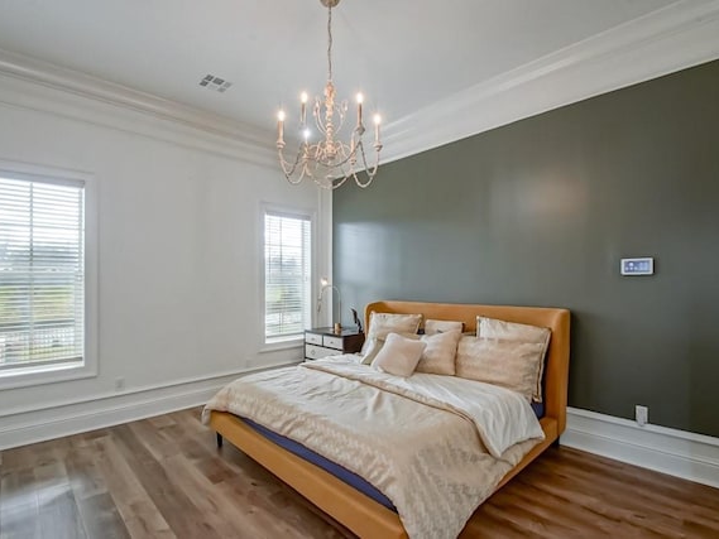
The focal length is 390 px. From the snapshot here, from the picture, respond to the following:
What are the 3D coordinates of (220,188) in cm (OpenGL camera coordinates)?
(-162, 94, -448)

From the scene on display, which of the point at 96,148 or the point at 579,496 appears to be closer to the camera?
the point at 579,496

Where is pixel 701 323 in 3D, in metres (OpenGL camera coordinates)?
(2.31, -0.37, -2.61)

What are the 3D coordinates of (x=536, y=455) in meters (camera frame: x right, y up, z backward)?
(1.26, -1.32, -2.75)

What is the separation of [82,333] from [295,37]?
3.21 meters

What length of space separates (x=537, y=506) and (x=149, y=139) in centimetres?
456

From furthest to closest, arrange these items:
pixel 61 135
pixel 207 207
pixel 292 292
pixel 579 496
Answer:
pixel 292 292 → pixel 207 207 → pixel 61 135 → pixel 579 496

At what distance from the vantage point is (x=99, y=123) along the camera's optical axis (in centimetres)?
365

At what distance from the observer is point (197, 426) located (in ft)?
12.0

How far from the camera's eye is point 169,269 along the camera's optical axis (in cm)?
409

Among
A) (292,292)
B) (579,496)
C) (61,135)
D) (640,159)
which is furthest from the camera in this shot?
(292,292)

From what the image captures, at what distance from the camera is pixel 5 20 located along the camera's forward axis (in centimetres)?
273

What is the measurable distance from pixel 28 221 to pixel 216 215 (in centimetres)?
167

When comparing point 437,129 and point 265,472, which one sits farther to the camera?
point 437,129

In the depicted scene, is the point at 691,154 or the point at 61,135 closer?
the point at 691,154

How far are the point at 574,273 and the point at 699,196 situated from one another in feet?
3.08

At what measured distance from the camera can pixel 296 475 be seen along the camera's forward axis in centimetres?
229

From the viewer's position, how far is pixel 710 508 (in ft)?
7.60

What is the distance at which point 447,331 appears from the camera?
11.5 ft

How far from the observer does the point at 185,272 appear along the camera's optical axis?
165 inches

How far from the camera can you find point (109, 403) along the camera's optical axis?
367 cm

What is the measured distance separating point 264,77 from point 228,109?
86 centimetres

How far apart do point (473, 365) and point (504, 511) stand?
3.49ft
